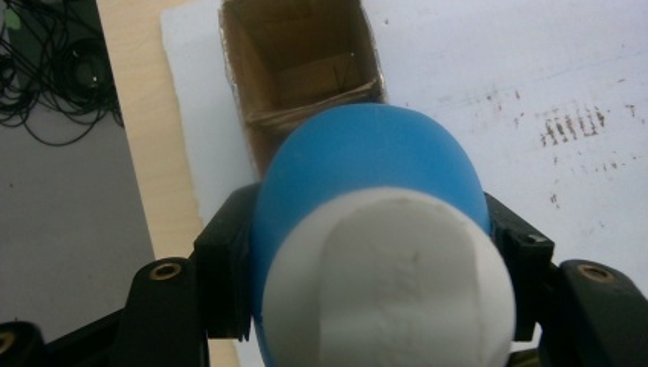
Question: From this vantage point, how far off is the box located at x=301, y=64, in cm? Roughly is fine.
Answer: About 40 centimetres.

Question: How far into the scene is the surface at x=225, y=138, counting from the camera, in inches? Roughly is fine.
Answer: It's about 17 inches away.

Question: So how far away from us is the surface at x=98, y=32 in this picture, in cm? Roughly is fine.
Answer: 110 centimetres from the camera.

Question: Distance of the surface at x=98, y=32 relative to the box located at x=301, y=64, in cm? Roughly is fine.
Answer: Close to 107 centimetres.

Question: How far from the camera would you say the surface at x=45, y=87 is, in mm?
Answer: Close to 1137 millimetres.

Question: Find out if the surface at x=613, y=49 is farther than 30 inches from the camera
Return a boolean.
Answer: false

